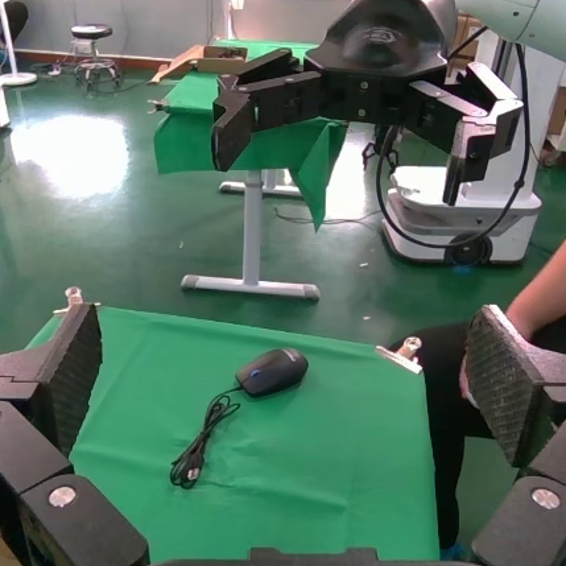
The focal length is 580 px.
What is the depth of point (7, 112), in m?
4.520
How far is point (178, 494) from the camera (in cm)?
66.9
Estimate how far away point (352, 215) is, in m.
3.304
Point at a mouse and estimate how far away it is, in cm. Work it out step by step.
Position in the image: (273, 372)
Endpoints: (242, 388), (305, 356)
Size in the image = √((305 − 242)² + (388 − 356)²) = 71 px
Physical size ≈ 10.5 cm
Depth = focal length × physical size ÷ size in the image = 580 × 10.5 ÷ 71 = 85.8 cm
